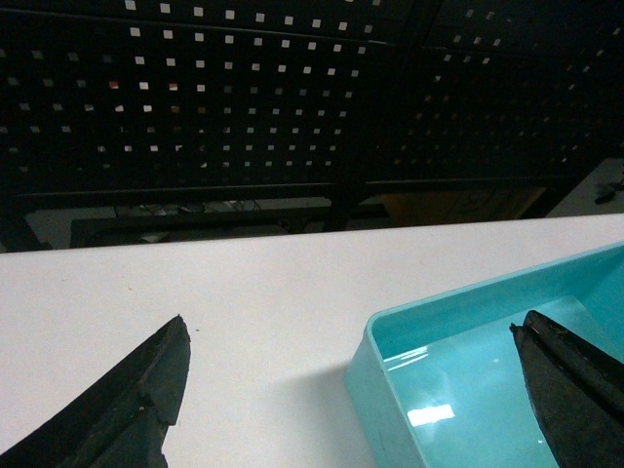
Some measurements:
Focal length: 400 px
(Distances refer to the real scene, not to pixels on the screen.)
What's the length of the vector from the point at (244, 320) to the point at (476, 363)?
0.218 m

What's the length of the vector from the point at (485, 335) to the point at (229, 260)?
0.260 m

What's the length of the vector from the point at (68, 51) to the point at (406, 377)?
0.523 m

Depth estimate for the point at (476, 363), please.
0.366 m

depth from camera for the point at (485, 335)
0.386 m

Would you say the point at (68, 51) lies more than 0.93 m from where the camera is?
No

The point at (244, 320) — depth?
0.353 m

Which of the point at (328, 91) or the point at (229, 260) is the shorter distance from the camera?
The point at (229, 260)

